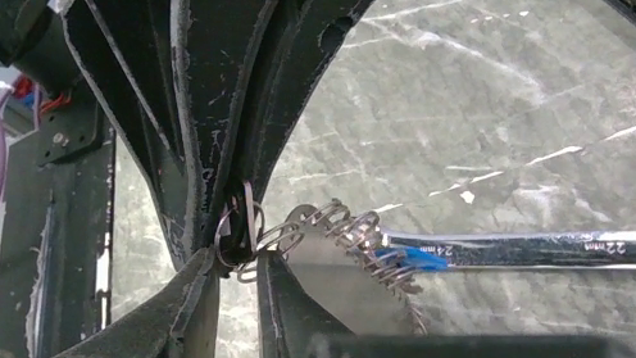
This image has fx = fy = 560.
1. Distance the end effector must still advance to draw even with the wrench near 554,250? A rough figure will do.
7 cm
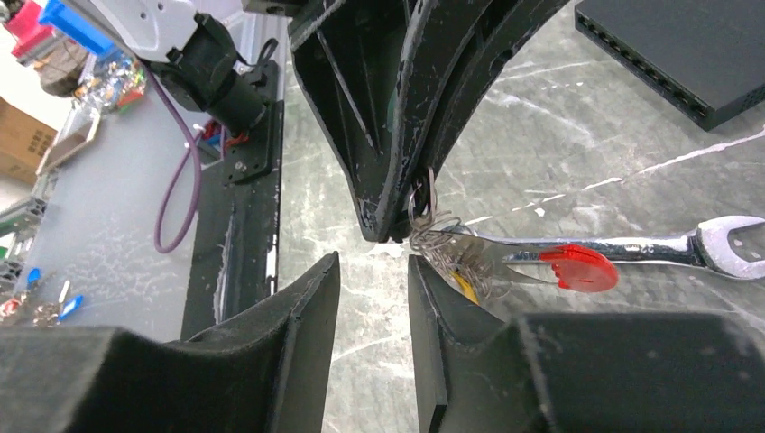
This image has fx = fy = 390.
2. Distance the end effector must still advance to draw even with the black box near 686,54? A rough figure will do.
20 cm
